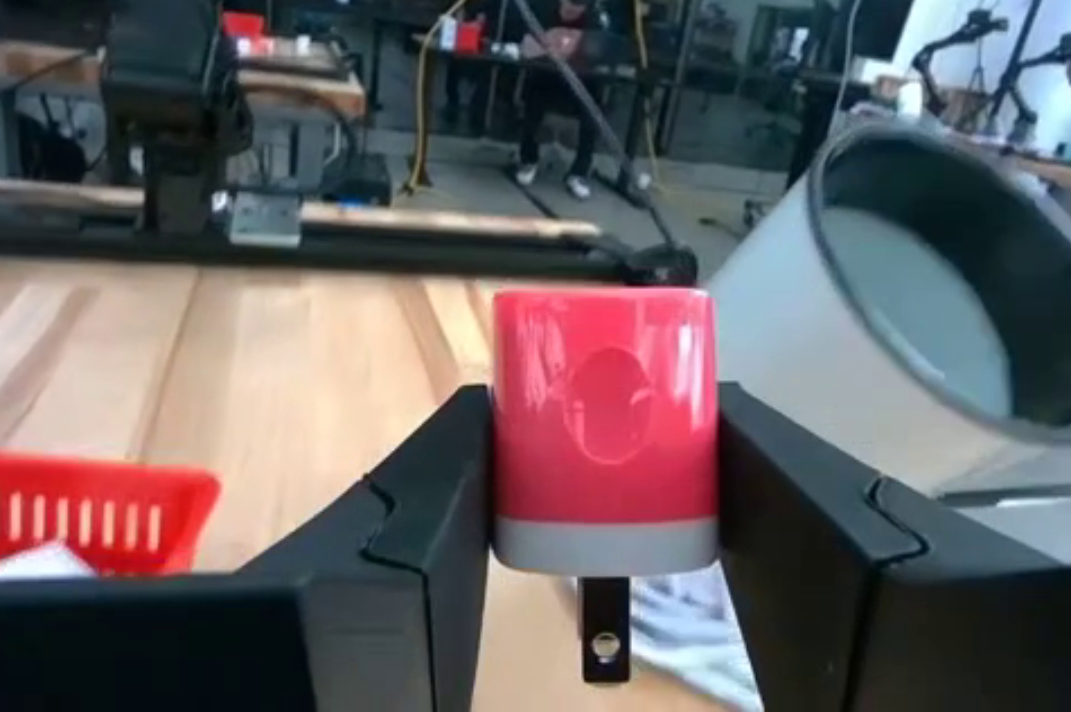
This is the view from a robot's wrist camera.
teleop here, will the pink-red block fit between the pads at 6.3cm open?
Yes
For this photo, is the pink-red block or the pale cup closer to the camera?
the pink-red block
